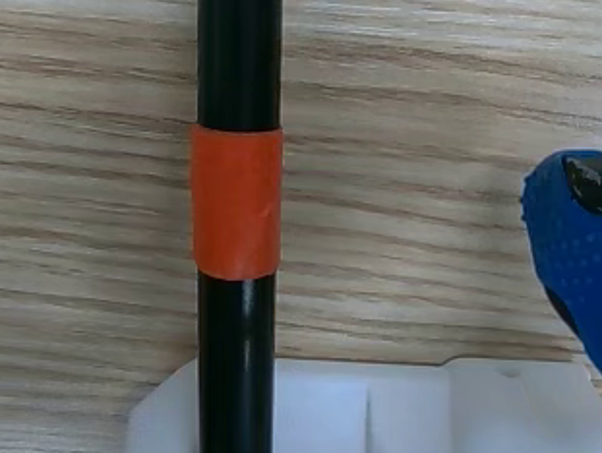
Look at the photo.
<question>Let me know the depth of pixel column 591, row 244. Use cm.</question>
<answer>I'd say 9.5 cm.</answer>
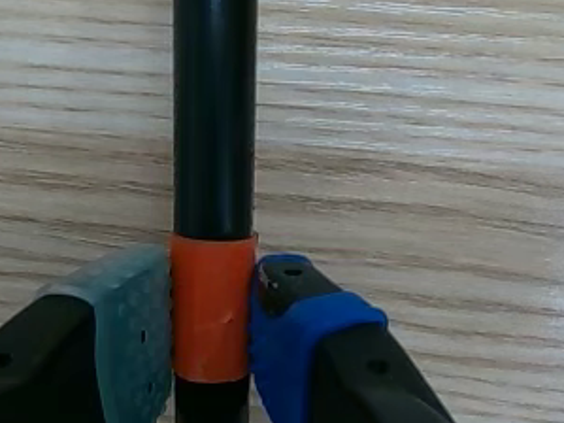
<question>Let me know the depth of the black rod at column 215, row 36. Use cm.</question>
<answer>I'd say 9.7 cm.</answer>
